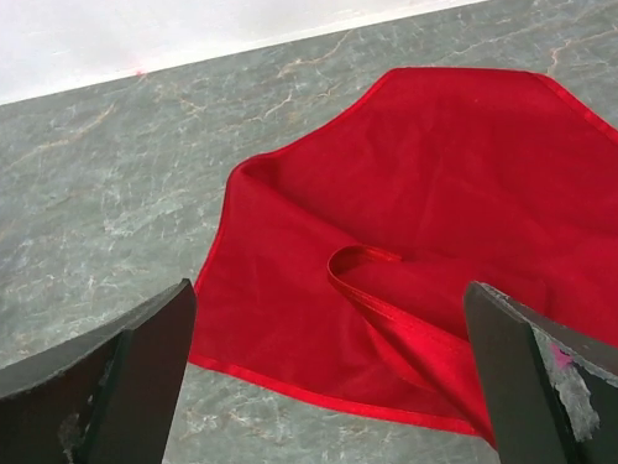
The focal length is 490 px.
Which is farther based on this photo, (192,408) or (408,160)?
(408,160)

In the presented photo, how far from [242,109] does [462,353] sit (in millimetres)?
392

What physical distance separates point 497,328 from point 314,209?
32.2 centimetres

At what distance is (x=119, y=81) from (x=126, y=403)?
69.4 centimetres

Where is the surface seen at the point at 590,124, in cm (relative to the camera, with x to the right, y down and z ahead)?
(23.0, -8.8, 37.9)

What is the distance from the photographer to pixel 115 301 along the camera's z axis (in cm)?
46.8

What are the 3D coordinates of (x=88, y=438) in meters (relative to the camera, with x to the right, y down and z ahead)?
(-0.039, 0.037, 0.088)

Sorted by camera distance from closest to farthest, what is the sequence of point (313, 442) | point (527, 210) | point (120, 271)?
1. point (313, 442)
2. point (527, 210)
3. point (120, 271)

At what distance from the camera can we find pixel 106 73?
72.0 cm

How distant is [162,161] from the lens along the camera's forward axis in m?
0.563

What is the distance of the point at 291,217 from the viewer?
0.420 m

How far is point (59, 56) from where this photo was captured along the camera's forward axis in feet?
2.340

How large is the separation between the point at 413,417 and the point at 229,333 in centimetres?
16.4

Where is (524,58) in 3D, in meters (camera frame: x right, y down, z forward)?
(0.206, -0.165, 0.447)

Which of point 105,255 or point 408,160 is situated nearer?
point 408,160

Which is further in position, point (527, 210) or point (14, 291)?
point (14, 291)

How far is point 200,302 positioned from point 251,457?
0.141 metres

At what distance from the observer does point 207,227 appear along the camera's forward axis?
478 mm

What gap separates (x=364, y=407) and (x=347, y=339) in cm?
5.1

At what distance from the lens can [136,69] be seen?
69.8 cm

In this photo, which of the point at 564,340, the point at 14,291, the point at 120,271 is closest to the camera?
the point at 564,340

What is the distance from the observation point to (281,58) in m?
0.590

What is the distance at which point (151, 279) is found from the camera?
1.533 feet
